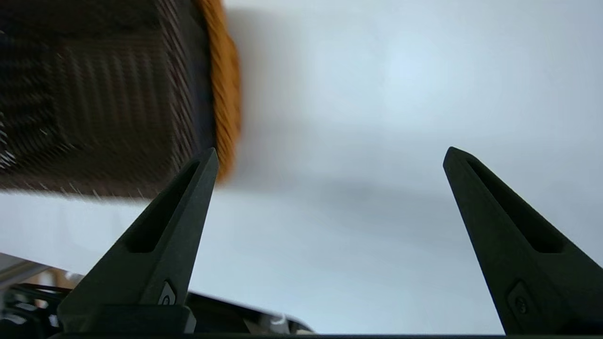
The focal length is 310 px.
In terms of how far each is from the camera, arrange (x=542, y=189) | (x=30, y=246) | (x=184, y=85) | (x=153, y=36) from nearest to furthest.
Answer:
(x=184, y=85) → (x=542, y=189) → (x=153, y=36) → (x=30, y=246)

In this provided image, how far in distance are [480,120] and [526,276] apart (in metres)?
0.283

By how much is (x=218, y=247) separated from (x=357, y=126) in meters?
0.257

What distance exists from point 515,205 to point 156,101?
408mm

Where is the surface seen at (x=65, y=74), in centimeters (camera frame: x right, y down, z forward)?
(-33.4, -13.7, 42.5)

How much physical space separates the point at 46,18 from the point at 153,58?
132 millimetres

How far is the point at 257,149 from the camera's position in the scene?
39.2 centimetres

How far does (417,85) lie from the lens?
328 mm

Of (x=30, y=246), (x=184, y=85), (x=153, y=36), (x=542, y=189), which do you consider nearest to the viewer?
(x=184, y=85)

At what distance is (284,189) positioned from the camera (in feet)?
1.280

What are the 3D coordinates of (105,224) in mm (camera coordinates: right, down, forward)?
(-316, 85, 484)

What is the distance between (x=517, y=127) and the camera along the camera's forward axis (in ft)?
1.011

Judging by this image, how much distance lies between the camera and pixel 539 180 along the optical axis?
31.1cm

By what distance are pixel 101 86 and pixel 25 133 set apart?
111 mm

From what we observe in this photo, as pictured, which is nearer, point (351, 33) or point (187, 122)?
point (187, 122)

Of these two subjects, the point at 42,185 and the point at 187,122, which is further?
the point at 42,185

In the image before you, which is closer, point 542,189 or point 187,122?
point 187,122

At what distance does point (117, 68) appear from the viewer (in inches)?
15.81

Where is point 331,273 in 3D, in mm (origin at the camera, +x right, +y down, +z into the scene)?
(38, 131, 392)

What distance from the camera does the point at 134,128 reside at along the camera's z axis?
410 millimetres

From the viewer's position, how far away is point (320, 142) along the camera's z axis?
36.8 centimetres

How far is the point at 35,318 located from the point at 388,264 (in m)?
0.576

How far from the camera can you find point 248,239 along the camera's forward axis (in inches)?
16.43
